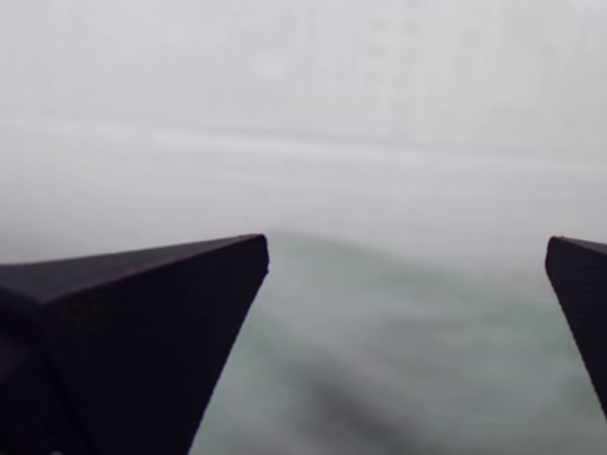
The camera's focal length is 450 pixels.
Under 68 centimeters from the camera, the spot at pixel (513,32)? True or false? True
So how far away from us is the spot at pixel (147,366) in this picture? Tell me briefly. Looks like 7.1 centimeters.
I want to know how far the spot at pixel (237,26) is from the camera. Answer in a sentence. It's about 31.7 centimeters away.
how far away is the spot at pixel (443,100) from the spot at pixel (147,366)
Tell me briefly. Best guess: 31.2 centimeters.
